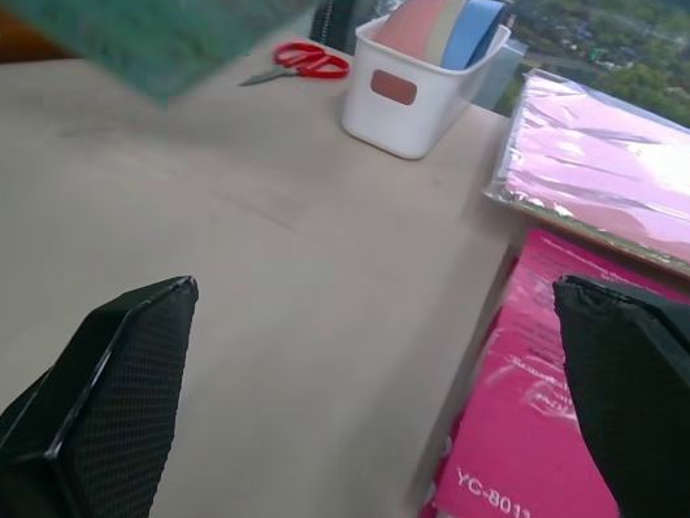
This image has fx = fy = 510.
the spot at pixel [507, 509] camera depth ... 197 millimeters
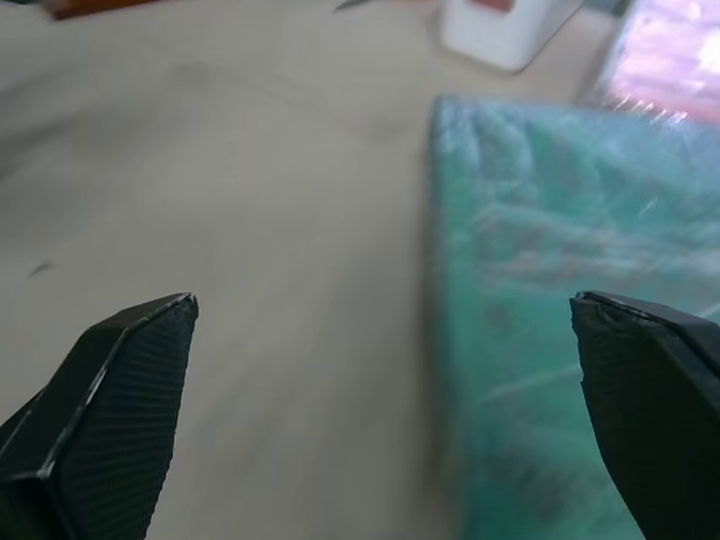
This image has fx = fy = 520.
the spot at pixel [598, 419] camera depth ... 91 millimeters
